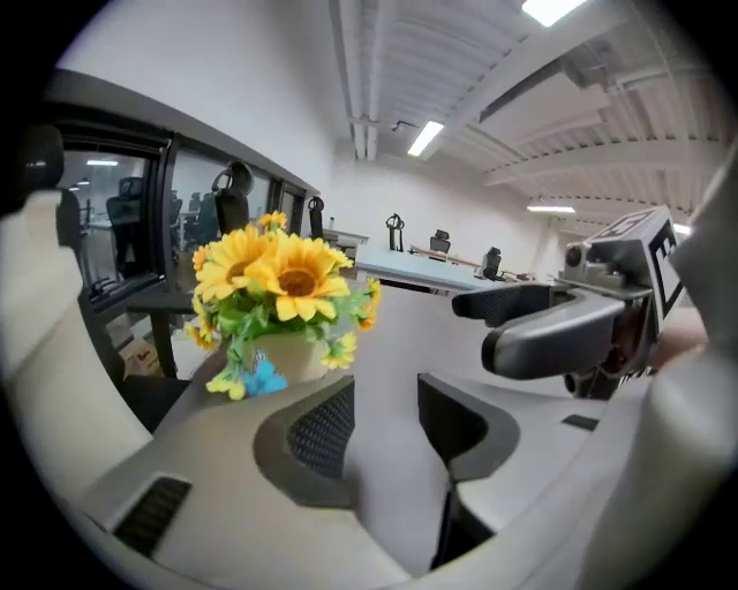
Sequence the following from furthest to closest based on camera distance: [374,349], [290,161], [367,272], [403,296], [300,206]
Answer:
[300,206] > [290,161] > [367,272] > [403,296] > [374,349]

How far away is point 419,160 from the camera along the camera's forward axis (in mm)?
3335

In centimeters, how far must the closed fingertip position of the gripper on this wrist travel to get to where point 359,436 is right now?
9.5

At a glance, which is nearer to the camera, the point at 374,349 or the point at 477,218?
the point at 374,349

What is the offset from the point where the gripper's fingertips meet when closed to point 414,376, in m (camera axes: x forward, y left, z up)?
(0.118, -0.037, -0.072)

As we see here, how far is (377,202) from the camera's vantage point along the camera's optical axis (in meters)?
3.58

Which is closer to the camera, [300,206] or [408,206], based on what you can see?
[300,206]

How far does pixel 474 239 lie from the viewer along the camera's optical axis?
411.4 cm

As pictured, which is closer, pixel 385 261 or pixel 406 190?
pixel 385 261

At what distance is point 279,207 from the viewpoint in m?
1.98

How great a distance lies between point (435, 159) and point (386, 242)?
2.25m

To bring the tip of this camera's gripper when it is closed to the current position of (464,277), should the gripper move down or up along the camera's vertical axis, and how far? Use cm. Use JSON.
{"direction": "up", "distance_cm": 13.0}

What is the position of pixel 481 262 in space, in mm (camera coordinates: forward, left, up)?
(4359, -2688, 698)

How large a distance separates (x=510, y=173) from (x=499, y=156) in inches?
16.57

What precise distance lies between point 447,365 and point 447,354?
0.03 m

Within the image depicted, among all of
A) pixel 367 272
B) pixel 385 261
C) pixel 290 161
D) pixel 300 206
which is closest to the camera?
pixel 367 272

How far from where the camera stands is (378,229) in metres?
3.79

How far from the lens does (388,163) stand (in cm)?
331.7

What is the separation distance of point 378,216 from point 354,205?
1.894ft

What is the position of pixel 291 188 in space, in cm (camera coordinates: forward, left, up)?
(221.5, 136.8, 148.8)

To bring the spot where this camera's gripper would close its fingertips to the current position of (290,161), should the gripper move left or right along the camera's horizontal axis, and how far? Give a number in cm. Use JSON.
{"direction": "left", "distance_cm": 100.4}

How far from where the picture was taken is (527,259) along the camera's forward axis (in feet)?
14.76

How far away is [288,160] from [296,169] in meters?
0.25

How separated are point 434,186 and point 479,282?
339.4 centimetres

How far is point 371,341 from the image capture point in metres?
0.28

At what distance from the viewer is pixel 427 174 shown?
3.47 meters

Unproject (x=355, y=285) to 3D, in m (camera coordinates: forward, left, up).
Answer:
(0.528, 0.083, 0.008)
